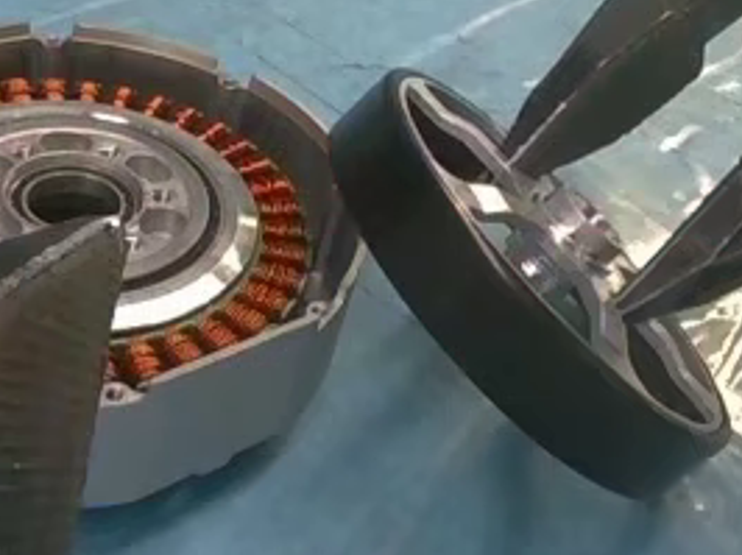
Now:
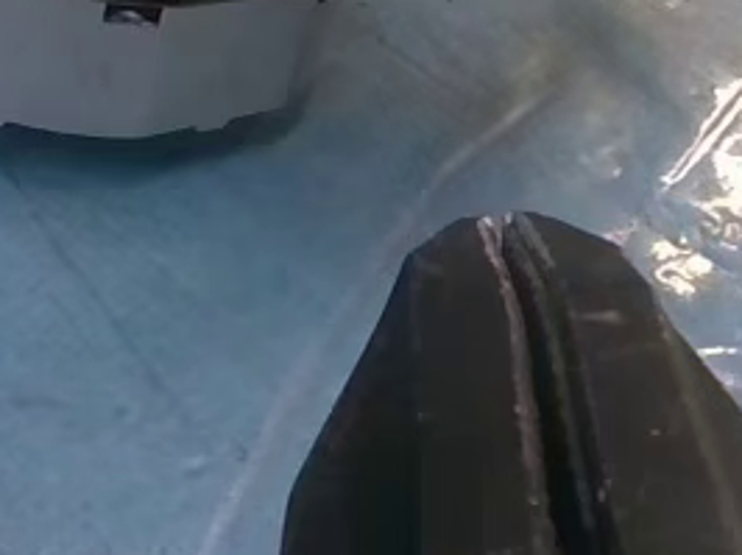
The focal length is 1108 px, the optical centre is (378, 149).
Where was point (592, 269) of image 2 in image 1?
on the gripper
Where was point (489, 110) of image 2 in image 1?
hidden
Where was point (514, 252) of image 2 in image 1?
on the gripper
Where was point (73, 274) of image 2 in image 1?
out of view
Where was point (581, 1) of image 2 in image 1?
hidden
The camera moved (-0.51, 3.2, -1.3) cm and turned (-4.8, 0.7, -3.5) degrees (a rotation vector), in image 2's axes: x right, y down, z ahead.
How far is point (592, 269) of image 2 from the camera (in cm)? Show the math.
Same point in image 1: it moves with the camera, so can't triangulate
Estimated depth ≈ 8.2 cm
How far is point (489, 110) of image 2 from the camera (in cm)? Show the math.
Same point in image 1: hidden, so can't triangulate
Estimated depth ≈ 22.9 cm
